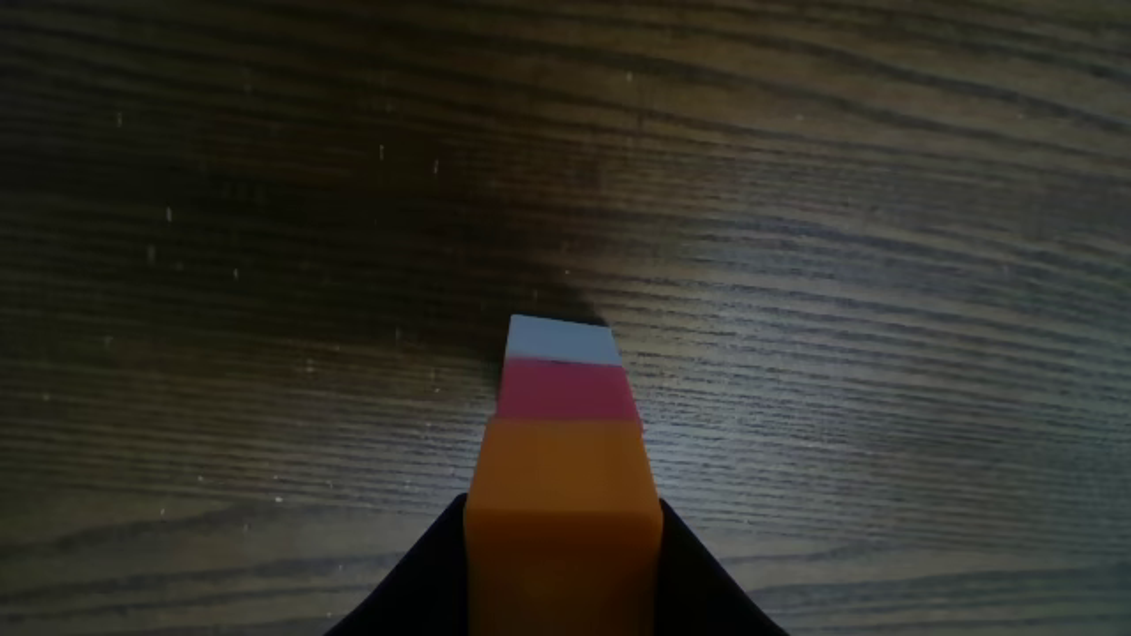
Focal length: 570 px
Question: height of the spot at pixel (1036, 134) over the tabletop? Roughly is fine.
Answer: 0 cm

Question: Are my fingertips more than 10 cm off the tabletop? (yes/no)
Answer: no

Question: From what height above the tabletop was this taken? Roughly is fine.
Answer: 14 cm

